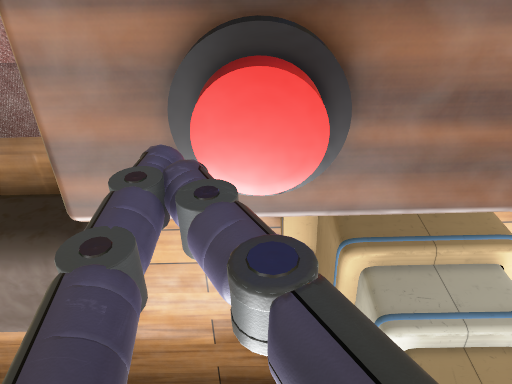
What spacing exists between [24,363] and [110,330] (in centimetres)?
1.4

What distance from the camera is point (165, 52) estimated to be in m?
0.240

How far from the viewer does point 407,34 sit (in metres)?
0.234

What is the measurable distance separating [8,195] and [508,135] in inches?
49.71

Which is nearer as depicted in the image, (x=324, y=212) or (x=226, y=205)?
(x=226, y=205)

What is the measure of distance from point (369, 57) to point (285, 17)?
55 millimetres

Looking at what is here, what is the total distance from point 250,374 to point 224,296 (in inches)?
68.89

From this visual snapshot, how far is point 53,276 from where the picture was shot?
990mm

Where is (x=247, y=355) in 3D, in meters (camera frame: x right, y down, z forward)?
(-0.034, 0.654, 1.614)

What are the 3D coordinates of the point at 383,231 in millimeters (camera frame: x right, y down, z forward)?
(236, 73, 746)

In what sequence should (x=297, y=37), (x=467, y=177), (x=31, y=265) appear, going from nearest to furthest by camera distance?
(x=297, y=37) → (x=467, y=177) → (x=31, y=265)

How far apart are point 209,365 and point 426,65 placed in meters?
1.637

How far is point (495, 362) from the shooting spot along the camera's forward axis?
59.3 cm

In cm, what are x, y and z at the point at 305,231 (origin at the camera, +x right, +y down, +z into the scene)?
(12.7, 10.1, 103.6)

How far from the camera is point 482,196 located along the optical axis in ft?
0.956

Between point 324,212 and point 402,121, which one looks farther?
point 324,212

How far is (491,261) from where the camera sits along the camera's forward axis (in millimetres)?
713

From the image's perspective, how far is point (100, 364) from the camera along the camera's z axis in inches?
2.67

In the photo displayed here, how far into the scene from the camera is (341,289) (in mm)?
754

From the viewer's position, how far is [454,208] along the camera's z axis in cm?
29.8

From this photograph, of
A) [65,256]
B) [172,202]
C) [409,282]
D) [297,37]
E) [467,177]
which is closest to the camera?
[65,256]

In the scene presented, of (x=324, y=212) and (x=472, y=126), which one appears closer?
(x=472, y=126)

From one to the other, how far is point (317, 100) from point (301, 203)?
0.338 feet
